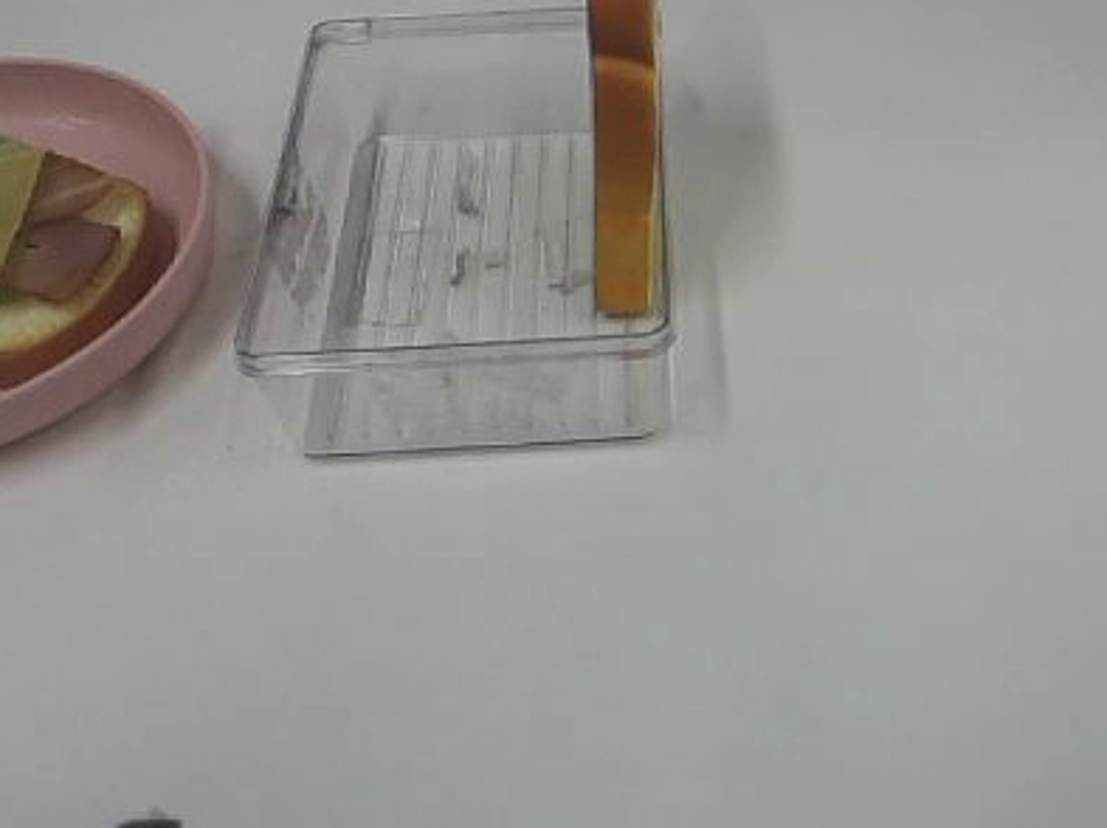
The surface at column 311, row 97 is 4 cm above the table.
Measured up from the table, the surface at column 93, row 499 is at 0 cm.
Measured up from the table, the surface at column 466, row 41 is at 4 cm.
